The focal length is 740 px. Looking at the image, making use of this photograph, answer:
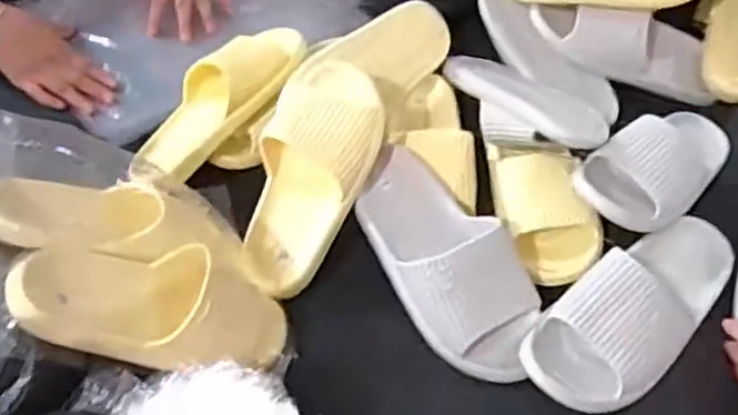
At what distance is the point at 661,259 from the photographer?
74.9cm

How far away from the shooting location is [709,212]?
2.895 ft

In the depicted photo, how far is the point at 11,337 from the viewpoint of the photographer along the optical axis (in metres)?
0.57

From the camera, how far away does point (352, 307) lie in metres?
0.72

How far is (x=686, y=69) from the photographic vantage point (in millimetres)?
919

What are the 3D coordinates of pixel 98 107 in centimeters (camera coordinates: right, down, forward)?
(-31.8, -11.8, 86.6)

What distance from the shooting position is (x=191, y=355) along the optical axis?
619 mm

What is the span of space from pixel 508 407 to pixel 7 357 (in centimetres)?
42.0

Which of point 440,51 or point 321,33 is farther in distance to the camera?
point 321,33

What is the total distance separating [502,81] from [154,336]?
1.589 feet

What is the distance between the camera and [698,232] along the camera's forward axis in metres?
0.77

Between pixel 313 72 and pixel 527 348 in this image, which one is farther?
pixel 313 72

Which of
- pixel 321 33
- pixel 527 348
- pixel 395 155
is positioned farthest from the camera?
pixel 321 33

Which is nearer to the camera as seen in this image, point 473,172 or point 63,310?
point 63,310

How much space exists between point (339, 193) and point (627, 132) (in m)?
0.32

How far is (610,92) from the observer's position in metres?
0.89

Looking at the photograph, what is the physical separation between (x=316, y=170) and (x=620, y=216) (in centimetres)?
31.2

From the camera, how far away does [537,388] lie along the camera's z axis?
0.67 m

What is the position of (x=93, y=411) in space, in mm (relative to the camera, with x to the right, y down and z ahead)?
(-219, 162, 592)

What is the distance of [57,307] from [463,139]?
45.0 centimetres

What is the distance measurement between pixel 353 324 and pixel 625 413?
0.867 ft

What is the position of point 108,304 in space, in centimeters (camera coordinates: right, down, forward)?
(-21.1, 7.9, 60.0)

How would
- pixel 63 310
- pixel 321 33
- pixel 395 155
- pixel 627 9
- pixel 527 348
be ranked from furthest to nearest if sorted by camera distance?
pixel 321 33 → pixel 627 9 → pixel 395 155 → pixel 527 348 → pixel 63 310
